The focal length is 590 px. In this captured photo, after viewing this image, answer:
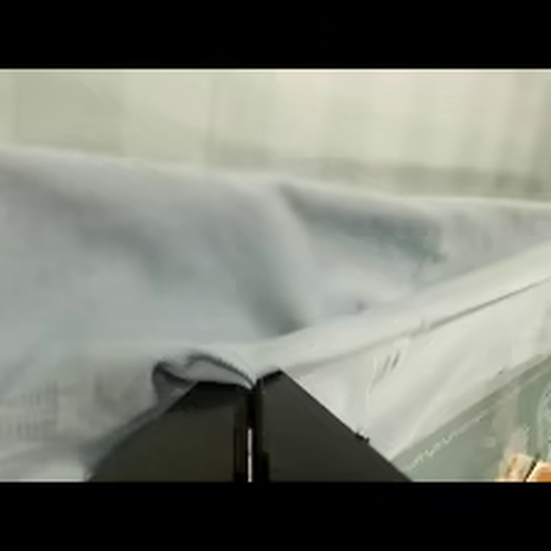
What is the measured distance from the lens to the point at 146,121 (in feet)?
0.70

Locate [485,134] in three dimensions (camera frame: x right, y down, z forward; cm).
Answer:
(16.7, -11.0, 42.9)

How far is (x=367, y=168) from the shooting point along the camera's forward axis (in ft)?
1.07

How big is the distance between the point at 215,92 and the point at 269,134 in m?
0.04

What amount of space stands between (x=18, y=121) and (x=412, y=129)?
0.24 metres

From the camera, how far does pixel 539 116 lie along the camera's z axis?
1.640 feet

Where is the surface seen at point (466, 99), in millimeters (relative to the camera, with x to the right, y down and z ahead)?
(140, -124, 395)

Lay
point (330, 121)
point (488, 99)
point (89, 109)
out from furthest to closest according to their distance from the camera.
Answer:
point (488, 99)
point (330, 121)
point (89, 109)

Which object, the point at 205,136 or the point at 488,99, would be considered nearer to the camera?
the point at 205,136

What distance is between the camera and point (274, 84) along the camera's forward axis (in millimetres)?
258

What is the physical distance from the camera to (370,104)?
1.032ft

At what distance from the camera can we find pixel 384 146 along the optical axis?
33.4 centimetres

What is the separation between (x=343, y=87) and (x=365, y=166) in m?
0.05

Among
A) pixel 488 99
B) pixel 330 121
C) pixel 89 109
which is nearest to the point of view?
pixel 89 109

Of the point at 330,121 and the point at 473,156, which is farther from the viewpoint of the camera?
the point at 473,156

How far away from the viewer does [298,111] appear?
0.900ft

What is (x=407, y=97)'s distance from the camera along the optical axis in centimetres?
34.0

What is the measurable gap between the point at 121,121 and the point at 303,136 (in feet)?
0.33

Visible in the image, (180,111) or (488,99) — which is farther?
(488,99)

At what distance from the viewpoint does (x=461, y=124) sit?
39.7cm

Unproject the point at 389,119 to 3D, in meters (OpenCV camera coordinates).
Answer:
(0.075, -0.093, 0.332)

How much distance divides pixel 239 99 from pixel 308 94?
0.05 meters
